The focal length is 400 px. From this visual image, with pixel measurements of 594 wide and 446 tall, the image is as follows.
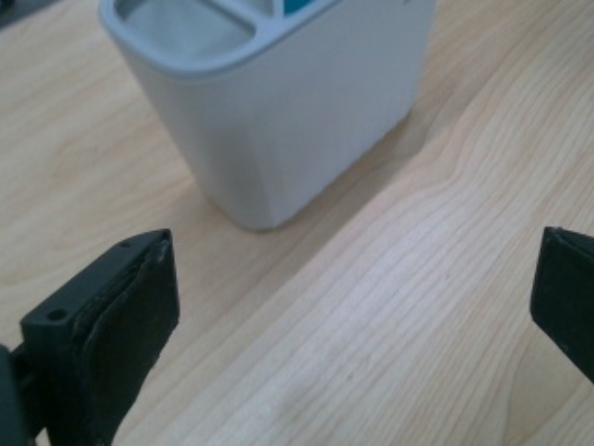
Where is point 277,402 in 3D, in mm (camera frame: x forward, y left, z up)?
(181, 9, -81)

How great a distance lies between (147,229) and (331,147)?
0.382ft

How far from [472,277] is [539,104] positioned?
5.30 inches

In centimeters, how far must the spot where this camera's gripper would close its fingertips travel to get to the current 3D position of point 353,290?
9.6

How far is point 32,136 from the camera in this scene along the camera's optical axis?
28.4cm

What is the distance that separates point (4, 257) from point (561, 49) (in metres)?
0.386

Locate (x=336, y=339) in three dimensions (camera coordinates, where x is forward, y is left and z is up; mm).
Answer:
(193, -19, -56)

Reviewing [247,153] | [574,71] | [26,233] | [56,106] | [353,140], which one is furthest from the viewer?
[56,106]

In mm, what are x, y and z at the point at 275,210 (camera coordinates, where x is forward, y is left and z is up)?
(211, 11, 6)

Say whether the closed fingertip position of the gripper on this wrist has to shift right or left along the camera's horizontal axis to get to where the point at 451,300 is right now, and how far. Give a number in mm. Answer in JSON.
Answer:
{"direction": "right", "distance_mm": 63}

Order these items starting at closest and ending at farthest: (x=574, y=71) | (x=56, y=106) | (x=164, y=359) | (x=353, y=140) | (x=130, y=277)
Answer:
(x=130, y=277) < (x=164, y=359) < (x=353, y=140) < (x=574, y=71) < (x=56, y=106)

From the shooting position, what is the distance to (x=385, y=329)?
0.192 metres

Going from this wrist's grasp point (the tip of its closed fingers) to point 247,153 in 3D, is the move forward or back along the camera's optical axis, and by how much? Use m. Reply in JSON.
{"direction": "forward", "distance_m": 0.057}

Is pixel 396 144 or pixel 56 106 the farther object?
pixel 56 106

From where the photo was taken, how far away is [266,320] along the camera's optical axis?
201 millimetres

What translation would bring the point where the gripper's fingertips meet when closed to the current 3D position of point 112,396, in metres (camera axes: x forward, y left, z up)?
(-0.045, 0.044, -0.022)

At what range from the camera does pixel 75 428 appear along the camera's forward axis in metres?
0.062

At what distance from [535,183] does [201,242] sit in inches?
7.57

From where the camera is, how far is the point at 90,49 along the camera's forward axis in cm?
32.9

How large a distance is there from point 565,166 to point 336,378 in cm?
17.8

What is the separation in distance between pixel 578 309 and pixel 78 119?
1.016 ft

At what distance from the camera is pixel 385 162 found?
24.2 cm

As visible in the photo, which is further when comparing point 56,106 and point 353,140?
point 56,106

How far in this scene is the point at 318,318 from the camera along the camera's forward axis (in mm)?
199

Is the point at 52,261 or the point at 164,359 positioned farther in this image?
the point at 52,261

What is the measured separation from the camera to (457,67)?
27.7 centimetres

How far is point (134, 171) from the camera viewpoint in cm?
25.9
